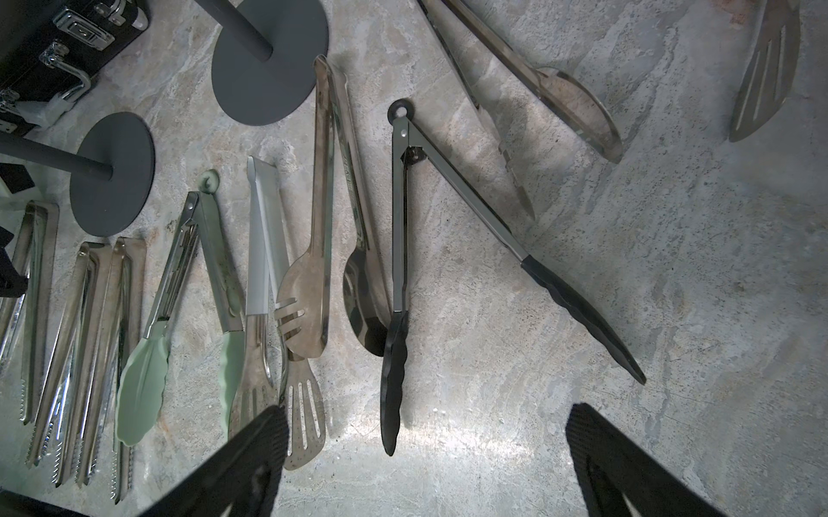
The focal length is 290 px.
hmm, the slotted utensil @ (751, 106)... left of my hand or right?
right
camera image wise should i go up or down to be aiming at the slotted utensil @ (751, 106)
up
